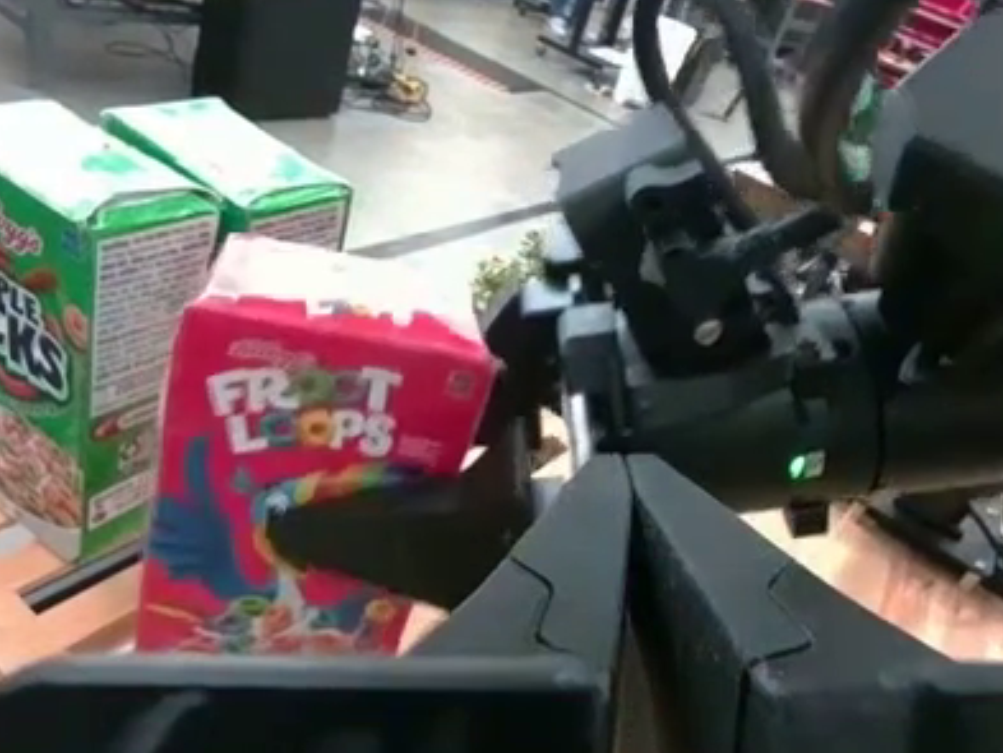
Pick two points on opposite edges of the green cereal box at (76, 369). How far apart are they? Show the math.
Real span ≈ 13.6 cm
Opposite edges: (55, 103), (91, 556)
Span in the image = √((91 - 55)² + (556 - 103)²) = 454 px
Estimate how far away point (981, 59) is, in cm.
16.3
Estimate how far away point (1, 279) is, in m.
0.223
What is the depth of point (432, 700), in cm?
3.5
